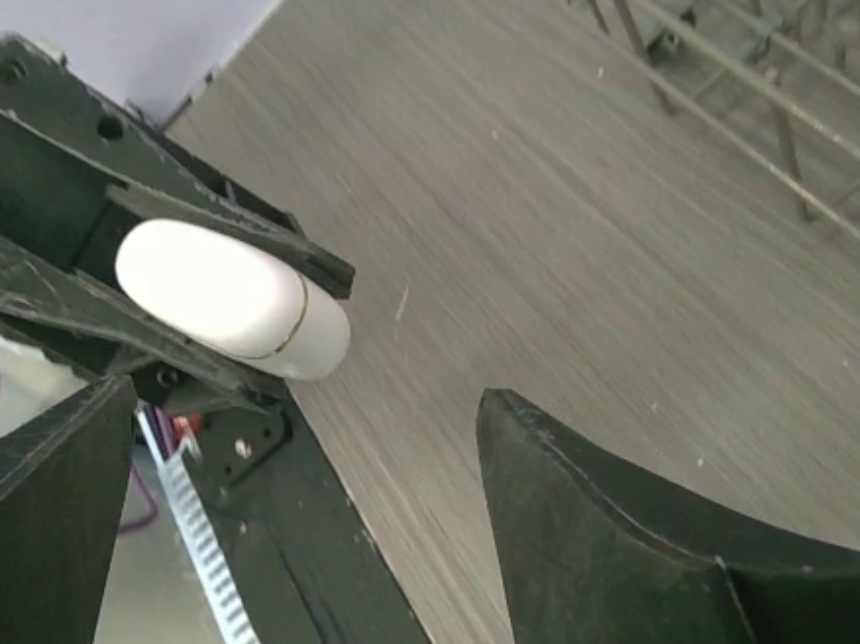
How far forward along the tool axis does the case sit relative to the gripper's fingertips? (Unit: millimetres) Around 20 millimeters
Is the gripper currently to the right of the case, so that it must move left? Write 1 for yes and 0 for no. 1
